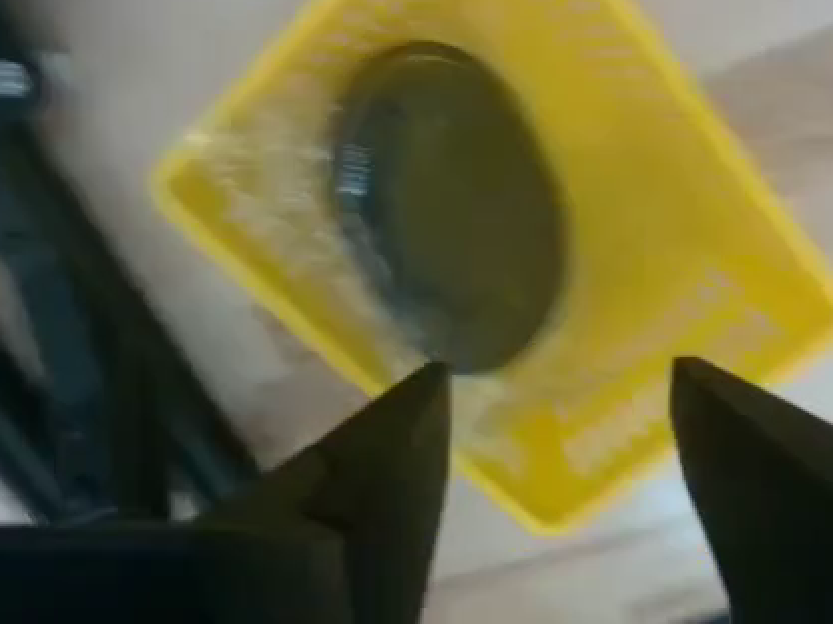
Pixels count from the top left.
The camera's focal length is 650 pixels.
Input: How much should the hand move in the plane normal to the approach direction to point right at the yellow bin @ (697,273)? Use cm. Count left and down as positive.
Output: [-5, 2]
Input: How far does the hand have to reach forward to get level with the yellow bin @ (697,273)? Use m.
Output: 0.11
